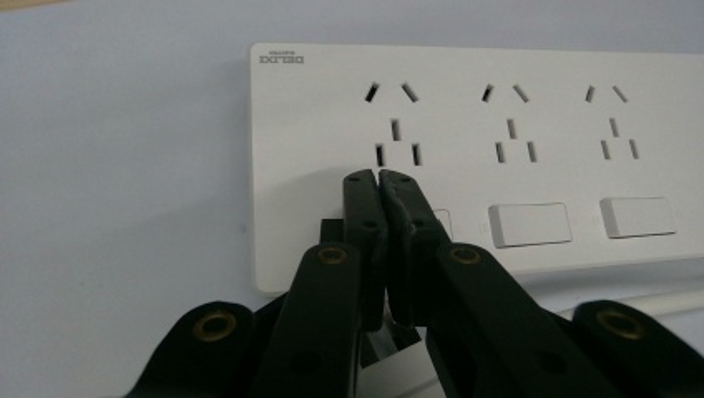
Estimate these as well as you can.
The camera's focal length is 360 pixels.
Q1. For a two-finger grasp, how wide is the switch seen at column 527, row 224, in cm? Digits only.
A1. 1.4

